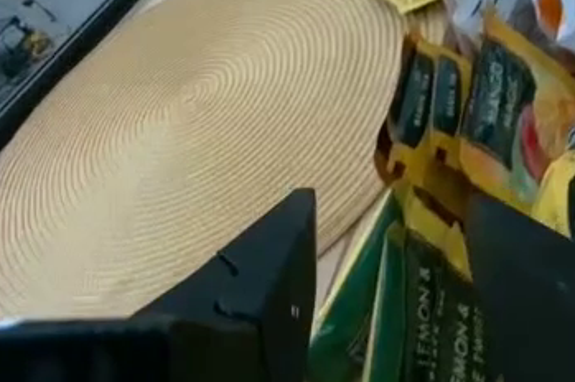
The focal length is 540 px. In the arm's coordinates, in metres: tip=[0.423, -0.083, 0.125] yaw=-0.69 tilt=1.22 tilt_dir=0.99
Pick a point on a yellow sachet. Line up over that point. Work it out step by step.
Yellow sachet: at (429, 313)
Spot straight below the gripper: (440, 320)
Gap right in the image: about -0.003 m
Gap up in the image: about 0.002 m
Image right, in the arm's axes = (cos(yaw), sin(yaw)) = (cos(-0.69), sin(-0.69)) = (0.771, -0.637)
Image up, in the arm's axes = (-sin(yaw), cos(yaw)) = (0.637, 0.771)
Move = gap right * image right + gap up * image up = -0.003 * (0.771, -0.637) + 0.002 * (0.637, 0.771) = (-0.001, 0.003) m
New position = tip + move = (0.423, -0.083) + (-0.001, 0.003) = (0.422, -0.080) m
Distance to move = sqrt((-0.001)^2 + 0.003^2) = 0.003 m
Lined up before moving (within 0.02 m)? 0.003 < 0.02, so yes
